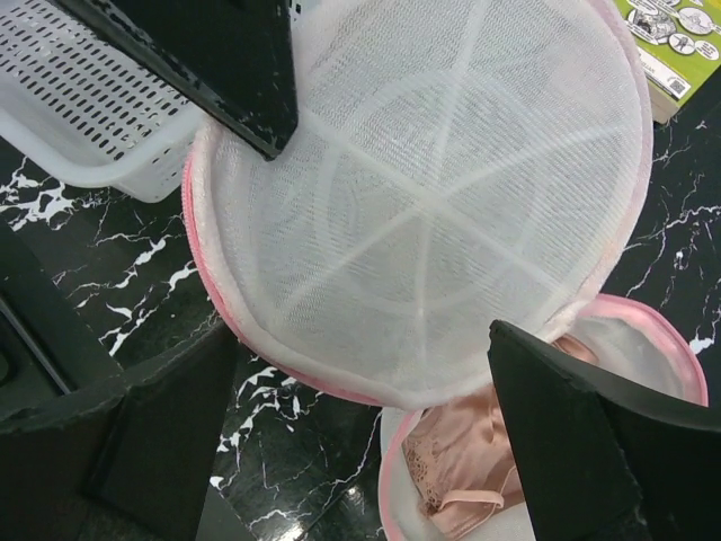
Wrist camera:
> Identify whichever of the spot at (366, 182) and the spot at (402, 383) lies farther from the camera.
the spot at (402, 383)
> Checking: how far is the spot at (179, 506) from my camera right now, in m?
~0.104 m
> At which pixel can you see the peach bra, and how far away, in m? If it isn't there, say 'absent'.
(479, 468), 0.286 m
